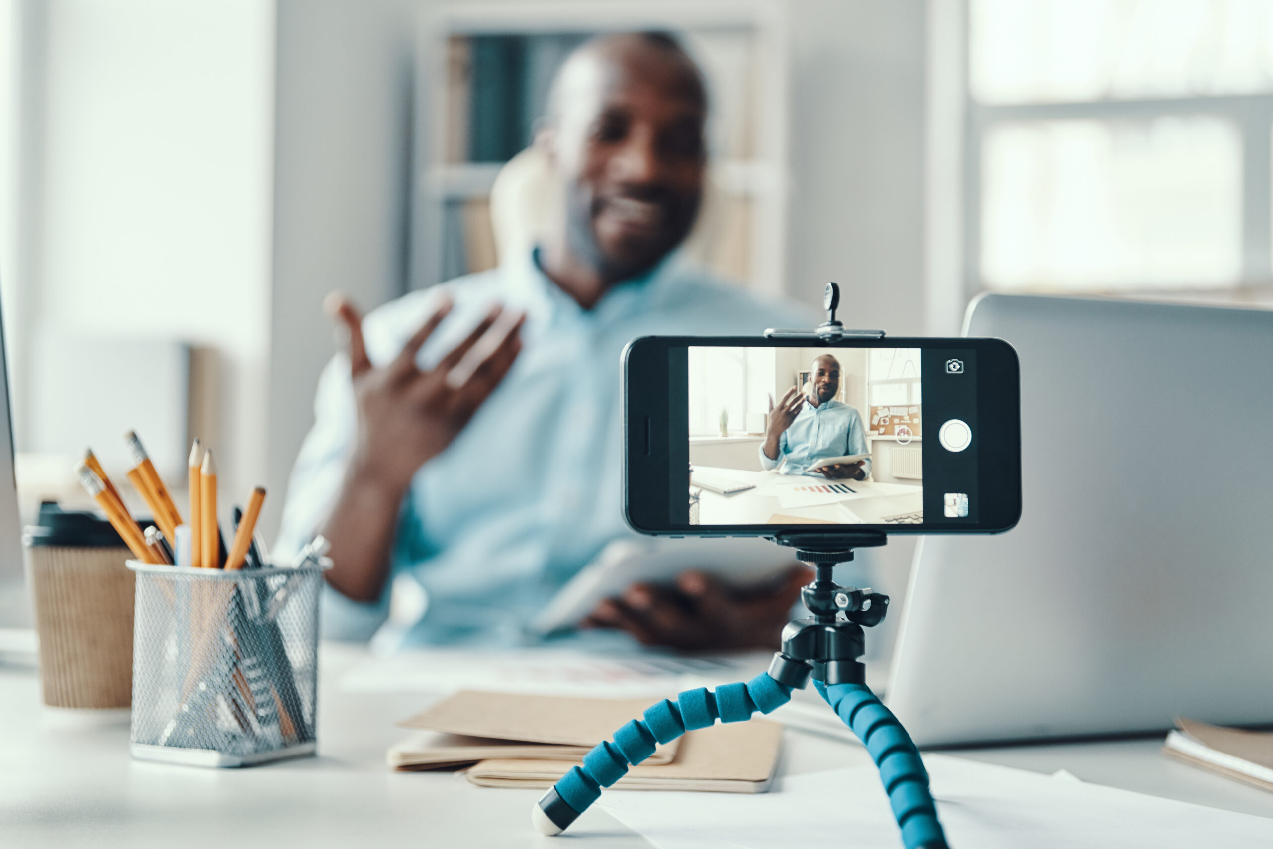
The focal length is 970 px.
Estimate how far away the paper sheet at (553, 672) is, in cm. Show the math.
Edge pixels: (352, 666), (754, 674)
Actual size across the view: about 33.7 cm
Size in the image = sqrt((754 - 352)^2 + (674 - 666)^2) = 402 px
Depth = focal length * actual size / size in the image = 970 * 33.7 / 402 = 81.3 cm
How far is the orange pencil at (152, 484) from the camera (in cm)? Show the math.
Edge pixels: (126, 432), (173, 529)
Actual size across the view: about 6.4 cm
Size in the image = sqrt((173 - 126)^2 + (529 - 432)^2) = 108 px
Depth = focal length * actual size / size in the image = 970 * 6.4 / 108 = 57.5 cm
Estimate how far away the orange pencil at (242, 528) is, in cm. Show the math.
Edge pixels: (259, 486), (233, 569)
Actual size across the view: about 5.0 cm
Size in the image = sqrt((259 - 233)^2 + (569 - 486)^2) = 87 px
Depth = focal length * actual size / size in the image = 970 * 5.0 / 87 = 55.7 cm
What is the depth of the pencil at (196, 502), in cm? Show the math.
Edge pixels: (195, 439), (195, 567)
Actual size across the view: about 7.3 cm
Size in the image = 567 - 439 = 128 px
Depth = focal length * actual size / size in the image = 970 * 7.3 / 128 = 55.3 cm
